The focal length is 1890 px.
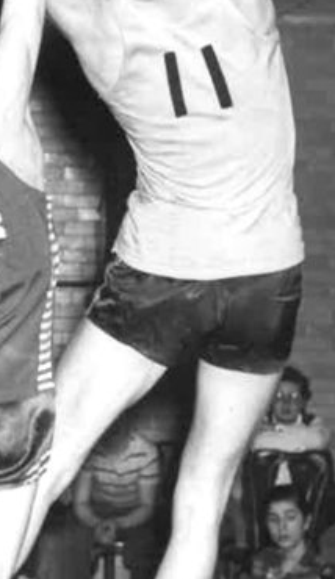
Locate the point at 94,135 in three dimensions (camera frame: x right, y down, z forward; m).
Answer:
(-0.49, -1.03, 12.68)

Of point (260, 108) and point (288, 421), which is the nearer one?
point (260, 108)

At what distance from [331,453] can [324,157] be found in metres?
2.05

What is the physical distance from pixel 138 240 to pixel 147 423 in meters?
7.12

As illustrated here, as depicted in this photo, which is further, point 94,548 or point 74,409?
point 94,548

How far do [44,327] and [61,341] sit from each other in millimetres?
7388

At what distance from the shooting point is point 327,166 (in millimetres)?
13118

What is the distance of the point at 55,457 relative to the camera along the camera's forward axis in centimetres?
577

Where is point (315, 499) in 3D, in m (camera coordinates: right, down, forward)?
(0.92, 1.30, 11.93)

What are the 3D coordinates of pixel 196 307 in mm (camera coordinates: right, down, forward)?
(87, 54, 5711)

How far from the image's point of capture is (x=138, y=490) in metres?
12.3

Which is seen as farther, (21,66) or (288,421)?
(288,421)

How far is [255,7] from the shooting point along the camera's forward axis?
216 inches

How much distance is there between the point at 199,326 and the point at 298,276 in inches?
13.8

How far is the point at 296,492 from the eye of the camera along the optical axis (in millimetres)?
10654

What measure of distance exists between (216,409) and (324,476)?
626cm

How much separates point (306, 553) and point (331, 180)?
11.0ft

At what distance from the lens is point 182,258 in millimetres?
5695

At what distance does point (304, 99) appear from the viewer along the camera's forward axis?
13062mm

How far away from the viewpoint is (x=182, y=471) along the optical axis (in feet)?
19.7

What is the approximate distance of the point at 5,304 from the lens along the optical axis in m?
5.15
